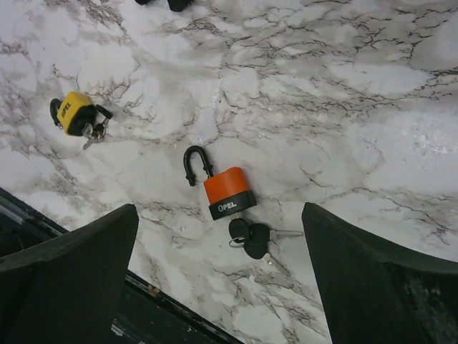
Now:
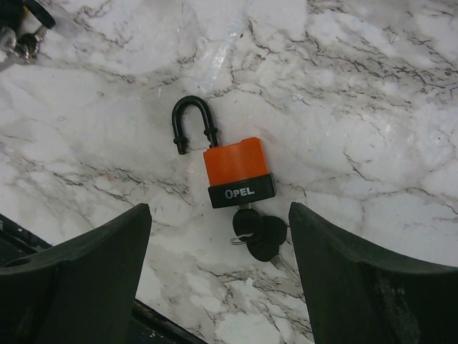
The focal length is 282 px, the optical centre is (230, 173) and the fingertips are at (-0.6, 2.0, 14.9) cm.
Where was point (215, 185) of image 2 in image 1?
[213, 204]
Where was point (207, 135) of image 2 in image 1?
[205, 170]
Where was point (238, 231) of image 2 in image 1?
[233, 235]
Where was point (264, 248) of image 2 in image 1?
[256, 248]
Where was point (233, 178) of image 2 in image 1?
[222, 197]
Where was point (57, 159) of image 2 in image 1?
[119, 200]
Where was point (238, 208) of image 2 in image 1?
[231, 219]
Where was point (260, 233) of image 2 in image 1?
[247, 236]
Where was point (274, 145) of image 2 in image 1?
[251, 171]
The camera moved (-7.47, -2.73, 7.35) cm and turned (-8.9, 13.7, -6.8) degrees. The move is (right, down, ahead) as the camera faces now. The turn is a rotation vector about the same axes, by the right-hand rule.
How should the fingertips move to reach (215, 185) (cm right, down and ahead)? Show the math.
Match in image 1: (213, 204)
Lens distortion: small
With the camera's turn undone = (213, 204) rotated by (8.9, -13.7, 6.8) degrees = (142, 154)
Disparity in x = 142 − 215 = -73 px
Pixels from centre = 142 − 230 = -88 px
Depth = (focal length × move right − pixels from centre × move ahead) / disparity = (282 × (-7.47) − (-88) × 7.35) / (-73) = (-2106.54 − (-646.8)) / (-73) = -1459.74 / (-73) = 20.0 cm
Right of the camera = (x − centre x) × depth / focal length = (215 − 230) × 20.0 / 282 = -1.1 cm
Down from the camera = (y − centre y) × depth / focal length = (185 − 173) × 20.0 / 282 = 0.9 cm
From the fingertips = (right, down, depth) − fingertips = (-1.1, 0.9, 20.0) − (-0.6, 2.0, 14.9) = (-0.5, -1.1, 5.1) cm
Is that point where the fingertips would close? no
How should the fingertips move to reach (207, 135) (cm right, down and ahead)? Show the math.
Match in image 1: (205, 170)
Lens distortion: small
With the camera's turn undone = (205, 170) rotated by (8.9, -13.7, 6.8) degrees = (137, 117)
Disparity in x = 137 − 207 = -70 px
Pixels from centre = 137 − 230 = -93 px
Depth = (focal length × move right − pixels from centre × move ahead) / disparity = (282 × (-7.47) − (-93) × 7.35) / (-70) = (-2106.54 − (-683.55)) / (-70) = -1422.99 / (-70) = 20.3 cm
Right of the camera = (x − centre x) × depth / focal length = (207 − 230) × 20.3 / 282 = -1.7 cm
Down from the camera = (y − centre y) × depth / focal length = (135 − 173) × 20.3 / 282 = -2.7 cm
From the fingertips = (right, down, depth) − fingertips = (-1.7, -2.7, 20.3) − (-0.6, 2.0, 14.9) = (-1.1, -4.7, 5.4) cm
Is that point where the fingertips would close? no
